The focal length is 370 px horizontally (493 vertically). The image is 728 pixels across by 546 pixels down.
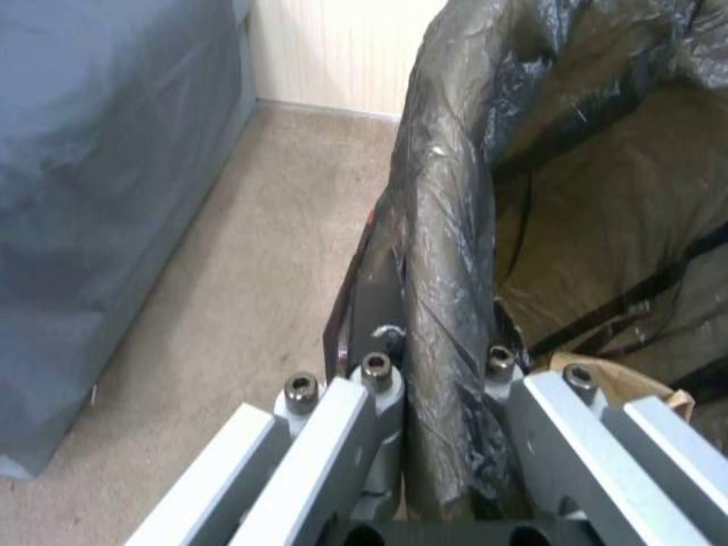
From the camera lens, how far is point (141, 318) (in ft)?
2.070

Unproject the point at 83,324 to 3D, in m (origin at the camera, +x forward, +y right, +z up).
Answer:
(0.433, -0.326, -0.040)

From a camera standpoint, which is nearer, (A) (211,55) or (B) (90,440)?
(B) (90,440)

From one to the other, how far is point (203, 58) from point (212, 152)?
5.00 inches

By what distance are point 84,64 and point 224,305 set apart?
31.8cm

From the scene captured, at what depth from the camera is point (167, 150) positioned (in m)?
0.571

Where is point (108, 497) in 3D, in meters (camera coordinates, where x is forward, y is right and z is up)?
(0.479, -0.328, -0.210)

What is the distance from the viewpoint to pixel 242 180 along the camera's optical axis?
83.1 centimetres

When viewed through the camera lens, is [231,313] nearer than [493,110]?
No

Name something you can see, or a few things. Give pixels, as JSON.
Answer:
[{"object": "trash bin", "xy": [448, 250]}]

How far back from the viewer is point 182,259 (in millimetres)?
700

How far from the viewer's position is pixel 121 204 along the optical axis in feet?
1.601

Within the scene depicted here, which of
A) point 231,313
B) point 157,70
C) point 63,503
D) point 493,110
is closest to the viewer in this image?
point 493,110

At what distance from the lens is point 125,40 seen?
1.640 ft

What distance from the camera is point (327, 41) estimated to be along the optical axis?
0.887 meters

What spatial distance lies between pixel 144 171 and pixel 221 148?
0.280 m

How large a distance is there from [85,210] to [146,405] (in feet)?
0.754

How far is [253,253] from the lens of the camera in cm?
71.3
